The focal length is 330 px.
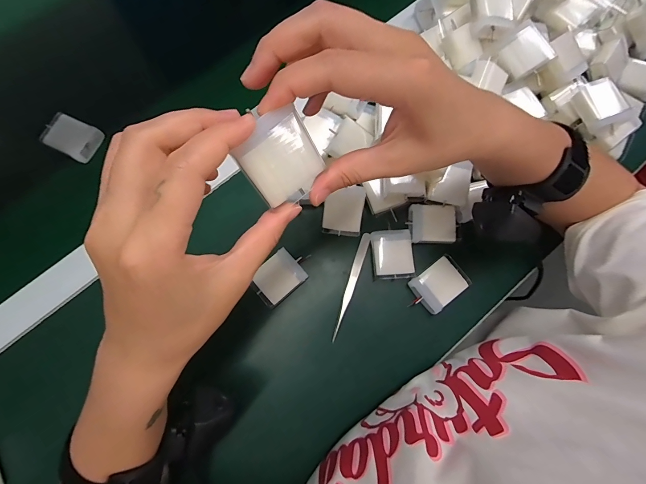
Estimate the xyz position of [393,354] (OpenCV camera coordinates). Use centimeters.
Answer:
(7.3, 11.7, 33.8)

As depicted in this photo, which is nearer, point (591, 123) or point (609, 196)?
point (609, 196)

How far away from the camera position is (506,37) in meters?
0.336

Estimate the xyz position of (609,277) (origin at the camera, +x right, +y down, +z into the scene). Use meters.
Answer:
(0.215, 0.027, 0.244)

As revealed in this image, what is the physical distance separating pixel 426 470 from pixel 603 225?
0.234 metres

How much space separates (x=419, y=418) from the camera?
253 millimetres

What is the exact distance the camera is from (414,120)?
0.563ft

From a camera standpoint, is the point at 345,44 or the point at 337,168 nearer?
the point at 345,44

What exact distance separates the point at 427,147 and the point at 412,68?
0.046 metres

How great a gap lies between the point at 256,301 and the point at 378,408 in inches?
6.19

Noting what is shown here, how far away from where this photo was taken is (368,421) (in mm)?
289

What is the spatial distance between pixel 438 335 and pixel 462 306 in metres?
0.039

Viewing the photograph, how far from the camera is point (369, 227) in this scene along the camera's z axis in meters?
0.355

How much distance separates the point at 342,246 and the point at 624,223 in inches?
9.38

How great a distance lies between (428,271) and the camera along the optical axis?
338mm

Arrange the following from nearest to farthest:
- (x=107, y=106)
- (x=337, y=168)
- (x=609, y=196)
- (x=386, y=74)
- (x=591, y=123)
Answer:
1. (x=386, y=74)
2. (x=337, y=168)
3. (x=609, y=196)
4. (x=591, y=123)
5. (x=107, y=106)

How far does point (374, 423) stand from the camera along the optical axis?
0.928ft

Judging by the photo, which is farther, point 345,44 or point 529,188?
point 529,188

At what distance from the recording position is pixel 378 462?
24.2cm

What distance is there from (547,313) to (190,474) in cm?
36.8

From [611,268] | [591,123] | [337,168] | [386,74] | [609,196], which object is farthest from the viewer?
[591,123]

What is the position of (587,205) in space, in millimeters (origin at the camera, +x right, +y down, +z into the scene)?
(226, -31, 278)

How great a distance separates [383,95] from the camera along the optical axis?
0.157m
